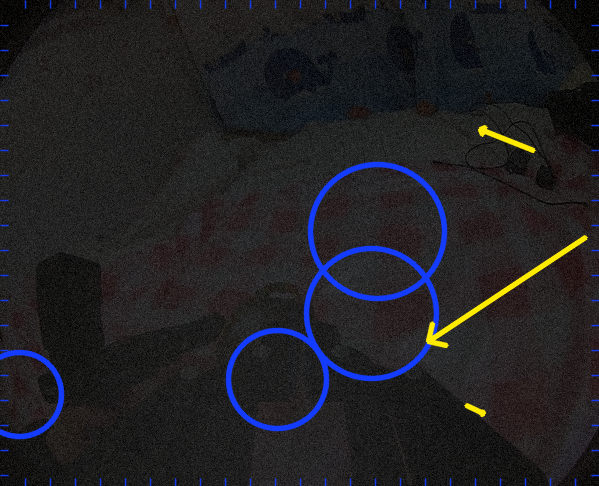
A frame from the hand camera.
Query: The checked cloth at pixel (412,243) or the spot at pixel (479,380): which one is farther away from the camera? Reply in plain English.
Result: My answer is the checked cloth at pixel (412,243).
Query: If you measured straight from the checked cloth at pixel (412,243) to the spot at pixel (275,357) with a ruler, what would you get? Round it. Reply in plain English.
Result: Around 0.25 m.
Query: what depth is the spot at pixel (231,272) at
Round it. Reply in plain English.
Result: It's about 0.36 m away.
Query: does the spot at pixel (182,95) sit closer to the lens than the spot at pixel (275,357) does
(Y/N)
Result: N
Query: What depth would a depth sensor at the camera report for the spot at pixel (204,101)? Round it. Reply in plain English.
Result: Close to 0.82 m.
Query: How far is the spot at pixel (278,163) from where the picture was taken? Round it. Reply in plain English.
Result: It's roughly 0.69 m from the lens.
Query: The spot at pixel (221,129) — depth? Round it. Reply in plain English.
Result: That's 0.91 m.
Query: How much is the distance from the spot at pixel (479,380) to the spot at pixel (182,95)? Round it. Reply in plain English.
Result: Roughly 1.38 m.
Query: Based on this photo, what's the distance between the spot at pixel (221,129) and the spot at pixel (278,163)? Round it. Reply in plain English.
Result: ~0.47 m
